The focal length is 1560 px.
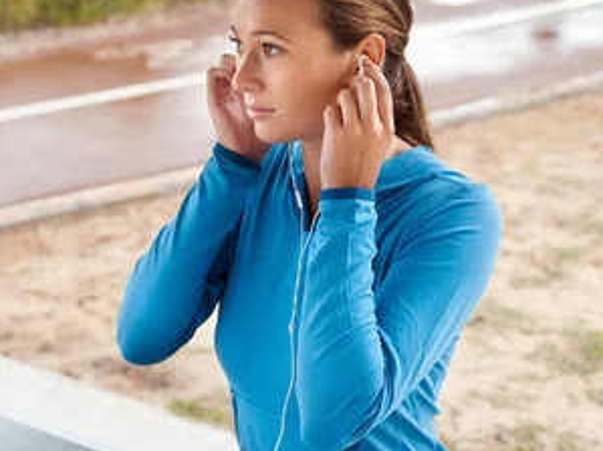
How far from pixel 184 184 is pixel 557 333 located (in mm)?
2124

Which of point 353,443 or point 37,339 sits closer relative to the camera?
point 353,443

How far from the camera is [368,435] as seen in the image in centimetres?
221

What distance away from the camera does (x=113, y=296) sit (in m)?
5.64

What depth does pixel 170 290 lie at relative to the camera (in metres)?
2.41

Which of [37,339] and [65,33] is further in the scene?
[65,33]

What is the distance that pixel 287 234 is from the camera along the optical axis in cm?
233

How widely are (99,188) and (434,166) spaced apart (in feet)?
15.0

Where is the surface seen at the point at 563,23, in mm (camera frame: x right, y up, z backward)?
(1823, 1411, -10795)

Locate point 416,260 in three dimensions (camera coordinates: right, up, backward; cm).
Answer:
(16, -5, -221)

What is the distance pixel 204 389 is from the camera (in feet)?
16.0

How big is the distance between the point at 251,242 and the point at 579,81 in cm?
666

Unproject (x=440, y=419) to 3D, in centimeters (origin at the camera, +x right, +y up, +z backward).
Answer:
(41, -58, -462)

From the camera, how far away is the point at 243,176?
93.2 inches

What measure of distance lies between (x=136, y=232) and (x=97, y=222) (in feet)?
0.68

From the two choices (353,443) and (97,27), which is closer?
(353,443)

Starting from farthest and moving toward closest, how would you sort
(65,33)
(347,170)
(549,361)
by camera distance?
(65,33)
(549,361)
(347,170)

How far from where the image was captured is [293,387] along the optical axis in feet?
7.29

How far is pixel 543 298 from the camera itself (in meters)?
5.61

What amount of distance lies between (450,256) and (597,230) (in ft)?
14.0

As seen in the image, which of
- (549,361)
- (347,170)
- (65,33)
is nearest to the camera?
(347,170)

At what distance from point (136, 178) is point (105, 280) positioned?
4.14ft

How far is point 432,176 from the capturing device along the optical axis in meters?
2.29
